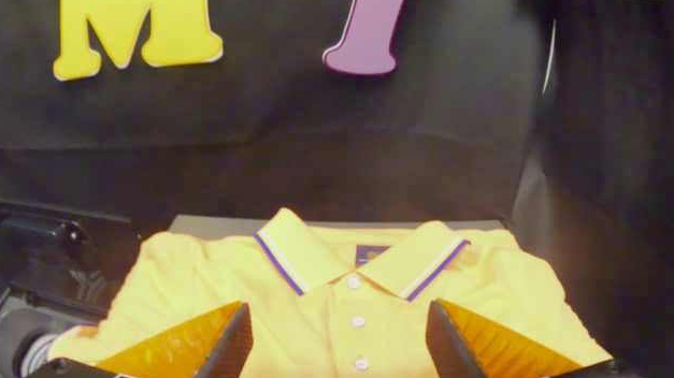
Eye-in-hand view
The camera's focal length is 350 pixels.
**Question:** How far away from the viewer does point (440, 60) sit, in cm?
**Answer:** 57.2 centimeters

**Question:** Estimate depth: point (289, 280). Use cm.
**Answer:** 24.6 centimeters

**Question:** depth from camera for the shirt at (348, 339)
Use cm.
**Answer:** 19.9 centimeters

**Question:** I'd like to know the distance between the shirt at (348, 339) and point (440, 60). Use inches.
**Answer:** 22.1 inches

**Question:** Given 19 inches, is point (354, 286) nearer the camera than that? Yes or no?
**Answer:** yes

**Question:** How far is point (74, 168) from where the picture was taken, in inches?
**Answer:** 24.3 inches

